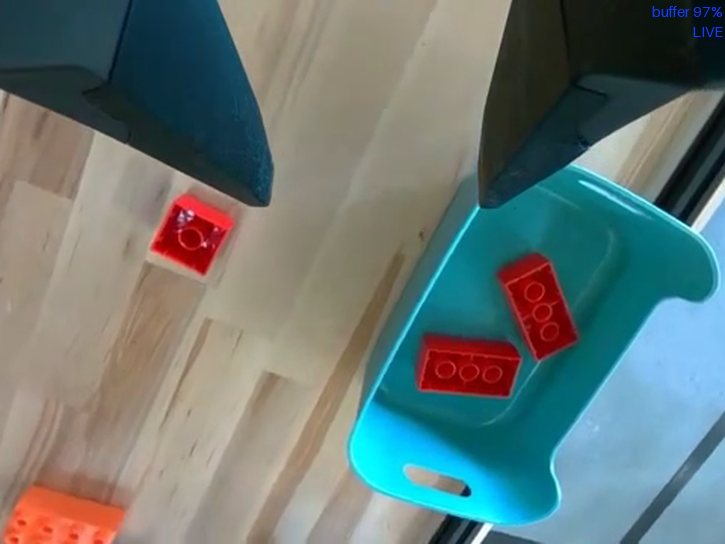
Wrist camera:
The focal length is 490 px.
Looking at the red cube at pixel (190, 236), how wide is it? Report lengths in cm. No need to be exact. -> 3 cm.
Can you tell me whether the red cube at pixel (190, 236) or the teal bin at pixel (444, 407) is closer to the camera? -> The red cube.
